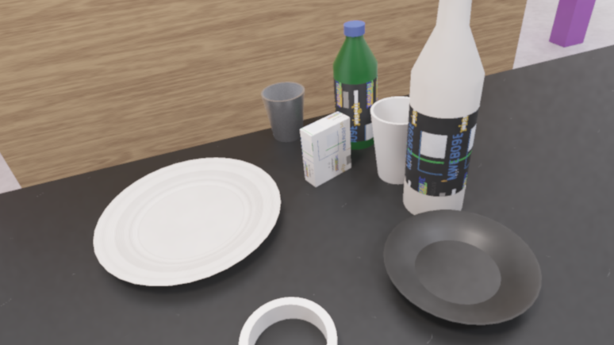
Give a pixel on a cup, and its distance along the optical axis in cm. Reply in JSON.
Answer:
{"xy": [285, 111], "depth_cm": 67.9}

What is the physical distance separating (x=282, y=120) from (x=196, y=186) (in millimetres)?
175

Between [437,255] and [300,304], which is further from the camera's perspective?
[437,255]

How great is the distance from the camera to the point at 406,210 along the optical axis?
1.853ft

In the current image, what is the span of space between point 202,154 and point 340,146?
24.9 centimetres

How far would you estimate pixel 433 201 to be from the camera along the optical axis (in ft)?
1.73

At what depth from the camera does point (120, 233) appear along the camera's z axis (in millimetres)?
558

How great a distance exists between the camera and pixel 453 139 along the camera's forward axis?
47.2cm

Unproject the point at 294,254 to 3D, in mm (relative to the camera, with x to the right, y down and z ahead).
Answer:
(-15, 100, 519)

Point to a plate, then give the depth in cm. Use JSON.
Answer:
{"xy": [462, 266], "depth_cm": 47.9}

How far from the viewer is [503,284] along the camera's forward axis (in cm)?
45.5

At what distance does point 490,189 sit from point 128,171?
557mm

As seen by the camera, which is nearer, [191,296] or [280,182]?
[191,296]

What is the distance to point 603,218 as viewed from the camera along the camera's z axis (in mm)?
526

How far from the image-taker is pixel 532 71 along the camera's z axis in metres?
0.86

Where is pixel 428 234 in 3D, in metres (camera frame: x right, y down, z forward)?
(0.146, 0.074, 0.516)

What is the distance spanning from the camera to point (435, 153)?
486mm

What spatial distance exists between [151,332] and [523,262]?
0.40 metres

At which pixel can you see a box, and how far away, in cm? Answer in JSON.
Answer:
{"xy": [326, 148], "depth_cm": 59.6}
